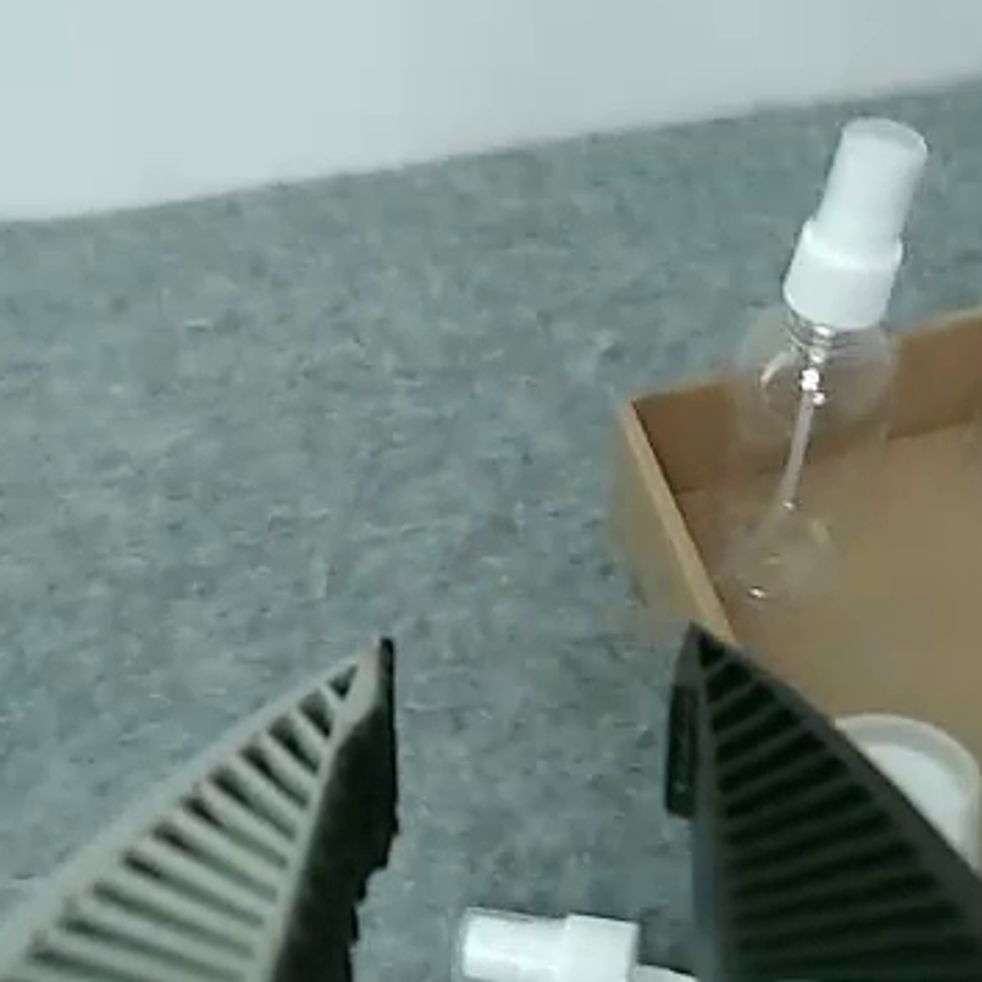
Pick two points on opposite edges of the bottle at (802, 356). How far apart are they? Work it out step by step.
Actual size ≈ 3.5 cm
Edge pixels: (739, 348), (893, 369)
Apparent size = √((893 − 739)² + (369 − 348)²) = 155 px
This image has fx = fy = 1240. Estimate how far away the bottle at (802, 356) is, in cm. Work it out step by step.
Distance from the camera = focal length × actual size ÷ apparent size = 1240 × 3.5 ÷ 155 = 28.0 cm
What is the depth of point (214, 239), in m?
0.410
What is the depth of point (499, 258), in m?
0.399
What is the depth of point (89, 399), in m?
0.376
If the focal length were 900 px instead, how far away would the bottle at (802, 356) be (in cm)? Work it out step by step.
Distance from the camera = focal length × actual size ÷ apparent size = 900 × 3.5 ÷ 155 = 20.3 cm
